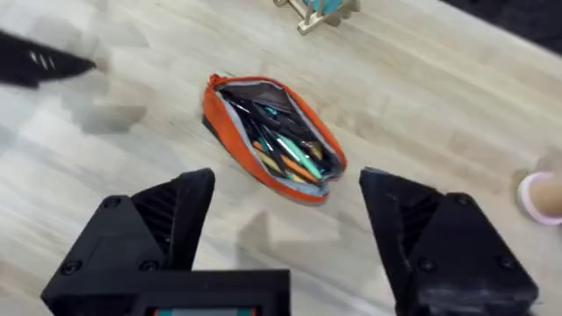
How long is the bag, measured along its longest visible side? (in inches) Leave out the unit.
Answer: 8.7
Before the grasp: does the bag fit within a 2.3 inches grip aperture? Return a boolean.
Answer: false
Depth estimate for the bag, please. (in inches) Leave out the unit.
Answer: 18.0
